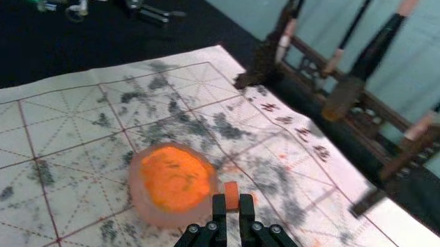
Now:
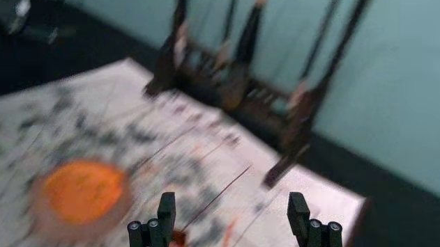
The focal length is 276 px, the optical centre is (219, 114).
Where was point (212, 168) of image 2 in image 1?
[298, 180]
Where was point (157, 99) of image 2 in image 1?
[247, 92]
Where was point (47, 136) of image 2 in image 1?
[143, 113]
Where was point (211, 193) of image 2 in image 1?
[295, 208]
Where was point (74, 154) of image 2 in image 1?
[166, 137]
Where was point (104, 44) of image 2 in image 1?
[198, 24]
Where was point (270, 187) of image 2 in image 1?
[357, 217]
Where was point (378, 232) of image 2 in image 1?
out of view
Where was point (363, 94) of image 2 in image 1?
out of view
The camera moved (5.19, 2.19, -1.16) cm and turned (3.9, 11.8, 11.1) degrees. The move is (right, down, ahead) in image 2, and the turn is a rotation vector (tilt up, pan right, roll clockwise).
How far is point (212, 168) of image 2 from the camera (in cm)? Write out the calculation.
Same point in image 1: (298, 180)
Lens distortion: small
Corrected for the turn = (298, 180) rotated by (-3.9, -11.8, -11.1) degrees = (253, 186)
Parallax in x = 253 - 212 = 41 px
Pixels from centre = 253 - 219 = 34 px
Depth = (focal length × move right - pixels from centre × move ahead) / parallax = (276 × 5.19 - 34 × (-1.16)) / 41 = (1432.44 - (-39.44)) / 41 = 1471.88 / 41 = 35.9 cm
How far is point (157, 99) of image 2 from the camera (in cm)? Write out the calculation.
Same point in image 1: (247, 92)
Lens distortion: small
Corrected for the turn = (247, 92) rotated by (-3.9, -11.8, -11.1) degrees = (187, 111)
Parallax in x = 187 - 157 = 30 px
Pixels from centre = 187 - 219 = -32 px
Depth = (focal length × move right - pixels from centre × move ahead) / parallax = (276 × 5.19 - (-32) × (-1.16)) / 30 = (1432.44 - 37.12) / 30 = 1395.32 / 30 = 46.5 cm
